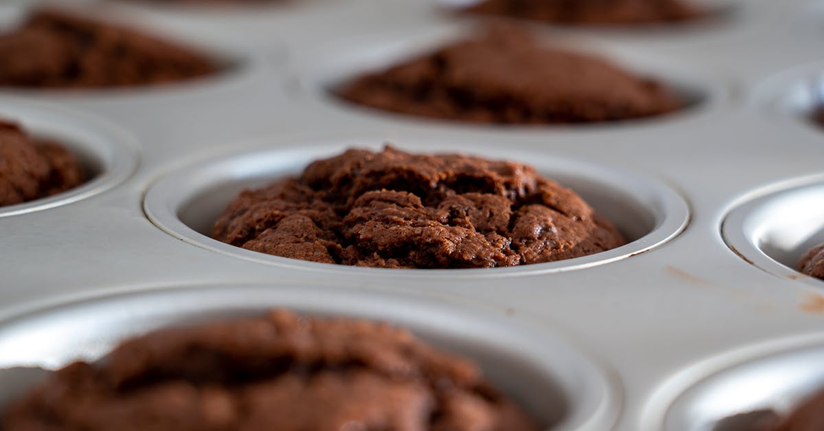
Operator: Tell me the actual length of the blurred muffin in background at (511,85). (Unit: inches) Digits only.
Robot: 2.4
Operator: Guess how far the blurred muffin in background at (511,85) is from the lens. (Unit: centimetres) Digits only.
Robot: 25.1
